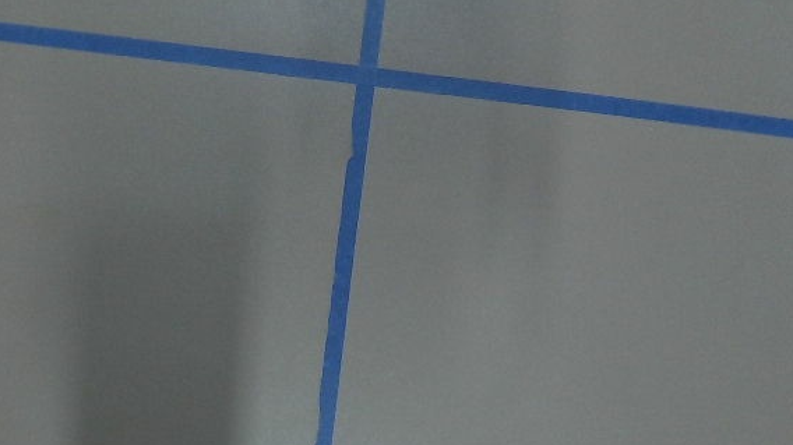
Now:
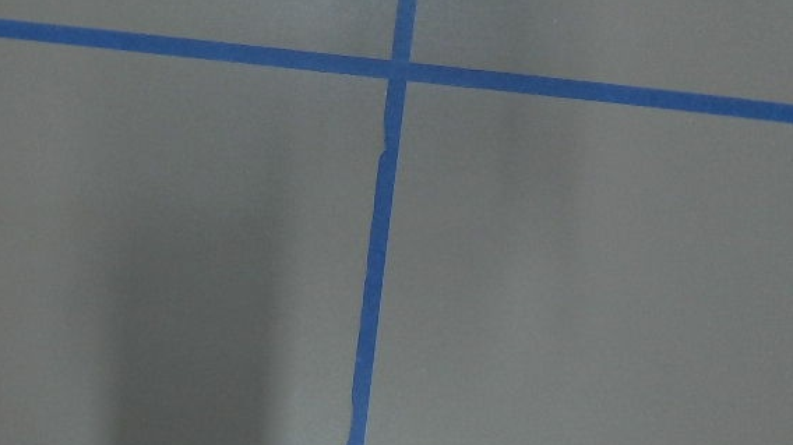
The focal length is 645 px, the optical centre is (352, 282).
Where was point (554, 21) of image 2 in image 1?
[520, 29]
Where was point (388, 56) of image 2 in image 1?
[356, 62]
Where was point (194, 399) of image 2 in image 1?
[160, 404]
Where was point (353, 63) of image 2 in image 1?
[321, 68]
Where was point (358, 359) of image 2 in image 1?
[325, 363]
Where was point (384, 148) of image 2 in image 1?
[352, 153]
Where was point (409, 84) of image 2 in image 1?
[377, 90]
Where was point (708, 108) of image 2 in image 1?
[670, 116]
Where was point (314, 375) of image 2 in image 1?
[282, 380]
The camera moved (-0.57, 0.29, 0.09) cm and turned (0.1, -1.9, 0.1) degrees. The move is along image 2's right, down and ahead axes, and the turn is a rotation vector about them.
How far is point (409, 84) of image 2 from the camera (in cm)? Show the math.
In image 1: (377, 90)
Lens distortion: small
Corrected for the turn = (377, 90) rotated by (-0.1, 1.9, -0.1) degrees = (398, 91)
Parallax in x = 398 − 409 = -11 px
Pixels from centre = 398 − 352 = 46 px
Depth = (focal length × move right − pixels from centre × move ahead) / parallax = (645 × (-0.57) − 46 × 0.09) / (-11) = (-367.65 − 4.14) / (-11) = -371.79 / (-11) = 33.8 cm
